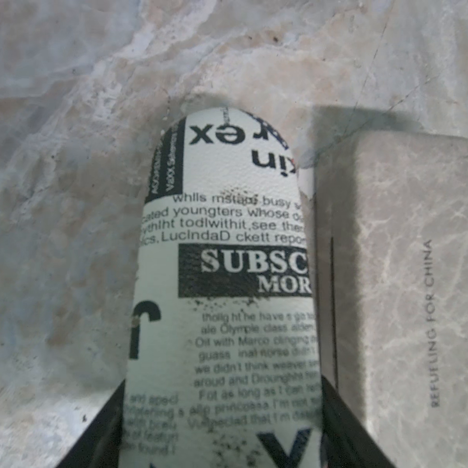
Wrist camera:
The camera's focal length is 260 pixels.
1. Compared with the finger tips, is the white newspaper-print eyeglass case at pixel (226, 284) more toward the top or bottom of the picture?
top
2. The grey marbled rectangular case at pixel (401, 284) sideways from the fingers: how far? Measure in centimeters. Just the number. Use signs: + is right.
+7.7
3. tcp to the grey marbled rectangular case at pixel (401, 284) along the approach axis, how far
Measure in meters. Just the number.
0.031
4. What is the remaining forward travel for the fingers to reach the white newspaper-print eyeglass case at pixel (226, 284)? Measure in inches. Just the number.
0.4
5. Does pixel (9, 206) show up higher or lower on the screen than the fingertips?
higher
